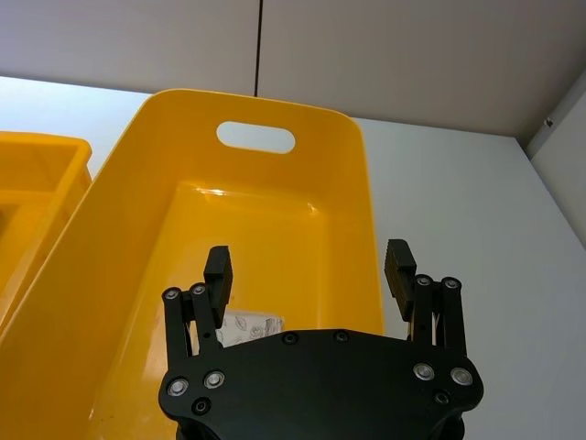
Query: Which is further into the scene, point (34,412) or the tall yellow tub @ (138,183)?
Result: The tall yellow tub @ (138,183)
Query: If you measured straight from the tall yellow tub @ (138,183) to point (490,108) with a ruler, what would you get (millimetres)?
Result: Roughly 476 millimetres
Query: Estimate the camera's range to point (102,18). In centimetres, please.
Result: Roughly 45.1 centimetres
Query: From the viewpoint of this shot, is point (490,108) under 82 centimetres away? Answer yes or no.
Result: Yes
